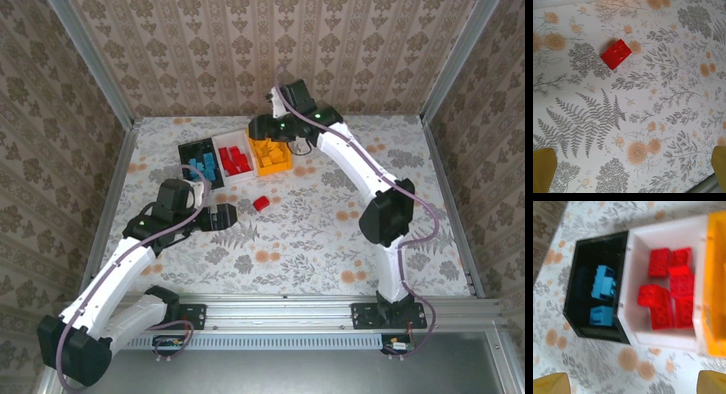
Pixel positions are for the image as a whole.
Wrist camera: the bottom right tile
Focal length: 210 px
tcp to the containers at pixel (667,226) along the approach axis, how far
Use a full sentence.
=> Depth-wise, along the approach, the containers at pixel (667,226) lies in front of the fingers by 25.0 cm.
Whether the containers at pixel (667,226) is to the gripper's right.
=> yes
